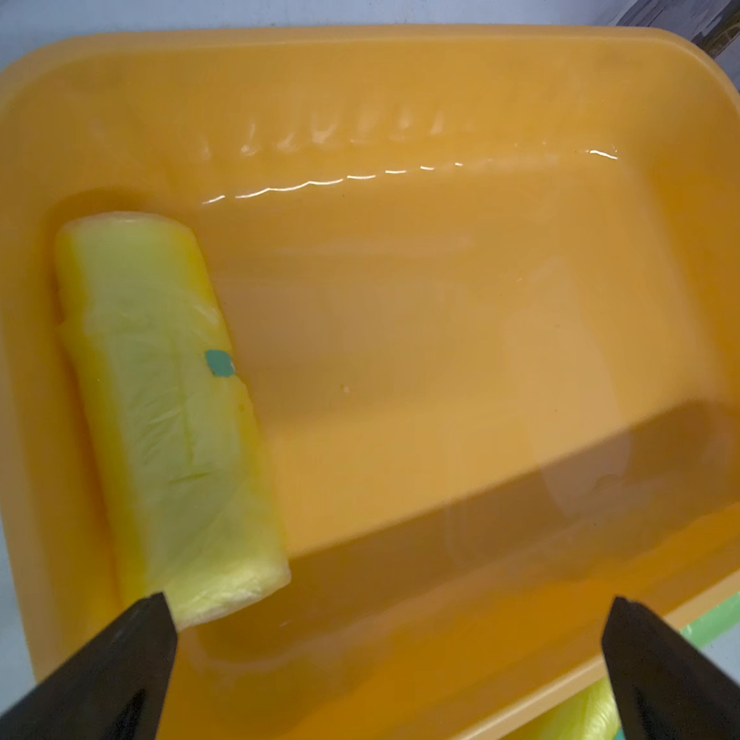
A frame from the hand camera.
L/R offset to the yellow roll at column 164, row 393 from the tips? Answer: 8.4 centimeters left
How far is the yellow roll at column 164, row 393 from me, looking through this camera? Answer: Approximately 14.9 centimeters
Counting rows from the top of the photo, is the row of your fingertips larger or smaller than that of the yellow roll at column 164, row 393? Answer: Larger
